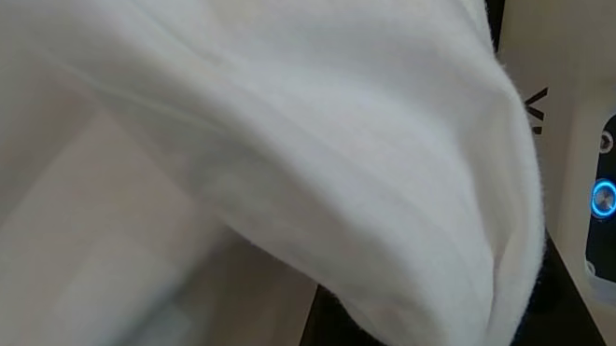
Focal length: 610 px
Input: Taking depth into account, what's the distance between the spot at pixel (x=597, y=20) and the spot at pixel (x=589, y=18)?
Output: 0.4 centimeters
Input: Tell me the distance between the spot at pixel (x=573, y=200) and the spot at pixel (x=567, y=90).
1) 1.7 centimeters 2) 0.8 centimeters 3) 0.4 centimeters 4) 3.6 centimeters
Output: 4
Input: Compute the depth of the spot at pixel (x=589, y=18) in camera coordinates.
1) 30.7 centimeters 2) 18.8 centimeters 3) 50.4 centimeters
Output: 2
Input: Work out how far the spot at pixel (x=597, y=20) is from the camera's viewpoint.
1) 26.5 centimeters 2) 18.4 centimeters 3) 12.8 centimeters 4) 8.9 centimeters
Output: 2
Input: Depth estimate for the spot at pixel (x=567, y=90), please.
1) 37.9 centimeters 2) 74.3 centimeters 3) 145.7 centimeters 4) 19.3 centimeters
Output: 4
